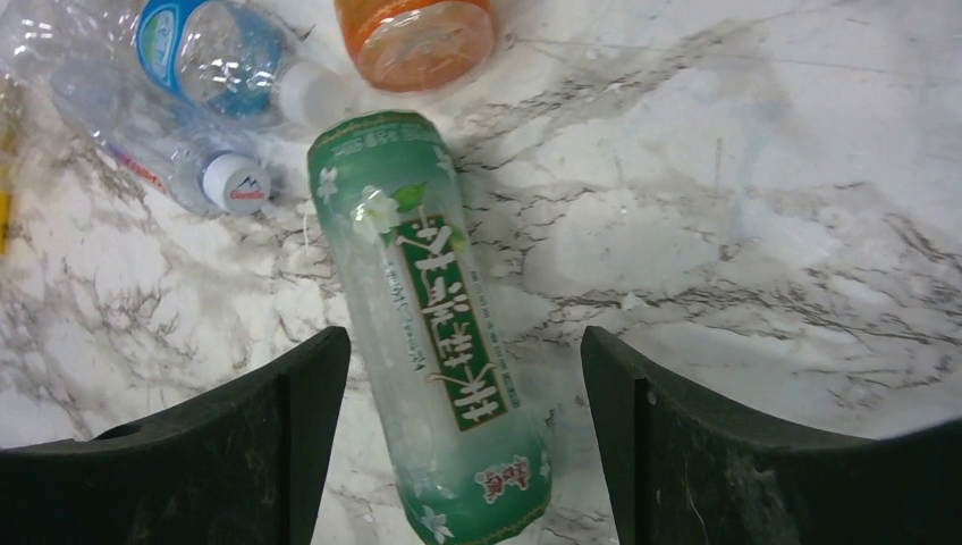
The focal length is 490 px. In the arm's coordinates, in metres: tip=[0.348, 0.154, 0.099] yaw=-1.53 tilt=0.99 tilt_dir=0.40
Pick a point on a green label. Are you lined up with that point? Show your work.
Green label: pixel (465, 374)
Going straight down, the gripper lands at: (557, 318)
Gap right in the picture ≈ -0.018 m
Gap up in the picture ≈ -0.018 m
Picture right, in the arm's axes = (cos(yaw), sin(yaw)) = (cos(-1.53), sin(-1.53)) = (0.041, -0.999)
Picture up, in the arm's axes = (-sin(yaw), cos(yaw)) = (0.999, 0.041)
Move = gap right × picture right + gap up × picture up = -0.018 × (0.041, -0.999) + (-0.018) × (0.999, 0.041) = (-0.019, 0.017) m
Target = tip + move = (0.348, 0.154) + (-0.019, 0.017) = (0.329, 0.171) m
Length of the move = √((-0.019)² + 0.017²) = 0.025 m
Lined up (within 0.02 m)? 0.025 ≥ 0.02, so no
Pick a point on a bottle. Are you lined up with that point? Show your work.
Bottle: pixel (419, 42)
Going straight down, the gripper lands at: (557, 318)
Gap right in the picture ≈ -0.040 m
Gap up in the picture ≈ 0.115 m
Picture right, in the arm's axes = (cos(yaw), sin(yaw)) = (cos(-1.53), sin(-1.53)) = (0.041, -0.999)
Picture up, in the arm's axes = (-sin(yaw), cos(yaw)) = (0.999, 0.041)
Move = gap right × picture right + gap up × picture up = -0.040 × (0.041, -0.999) + 0.115 × (0.999, 0.041) = (0.113, 0.045) m
Target = tip + move = (0.348, 0.154) + (0.113, 0.045) = (0.461, 0.199) m
Length of the move = √(0.113² + 0.045²) = 0.122 m
Lined up (within 0.02 m)? 0.122 ≥ 0.02, so no
